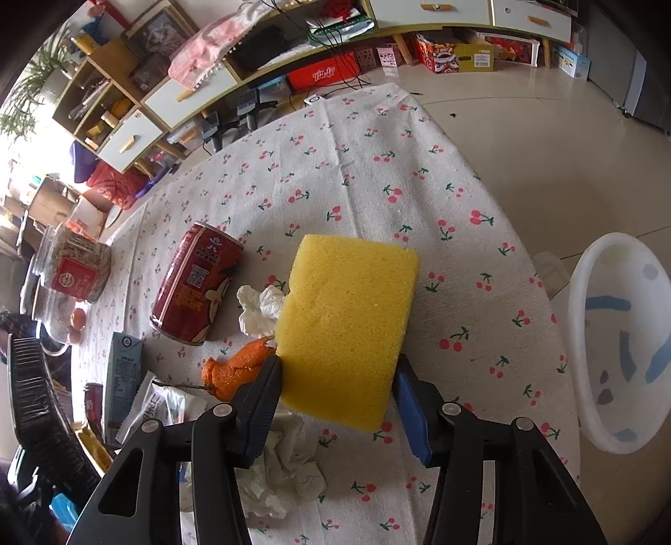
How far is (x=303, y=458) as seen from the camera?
13.0cm

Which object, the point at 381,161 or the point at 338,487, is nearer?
the point at 338,487

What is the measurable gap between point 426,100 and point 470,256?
0.782 meters

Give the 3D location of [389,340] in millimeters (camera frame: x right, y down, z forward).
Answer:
(23, 20, 110)

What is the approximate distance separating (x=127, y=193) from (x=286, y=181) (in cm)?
144.7

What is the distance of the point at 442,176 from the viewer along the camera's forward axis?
175mm

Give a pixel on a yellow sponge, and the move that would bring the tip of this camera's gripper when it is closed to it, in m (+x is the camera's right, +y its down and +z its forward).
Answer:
[348,323], offset (0.004, -0.024, -0.015)

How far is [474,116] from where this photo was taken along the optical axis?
548 millimetres

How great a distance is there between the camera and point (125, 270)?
0.903 feet

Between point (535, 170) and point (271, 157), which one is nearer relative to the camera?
point (271, 157)

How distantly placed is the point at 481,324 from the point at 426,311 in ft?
0.115

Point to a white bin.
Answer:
[621,340]

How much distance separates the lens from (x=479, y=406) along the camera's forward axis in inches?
4.80

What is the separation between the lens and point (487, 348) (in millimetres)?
131

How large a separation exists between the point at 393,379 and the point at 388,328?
23mm

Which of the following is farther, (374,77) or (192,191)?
(374,77)

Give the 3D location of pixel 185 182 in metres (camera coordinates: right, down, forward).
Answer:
(-0.203, -0.151, 0.280)

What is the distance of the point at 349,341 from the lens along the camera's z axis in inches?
4.45

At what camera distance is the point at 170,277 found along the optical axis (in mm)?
160
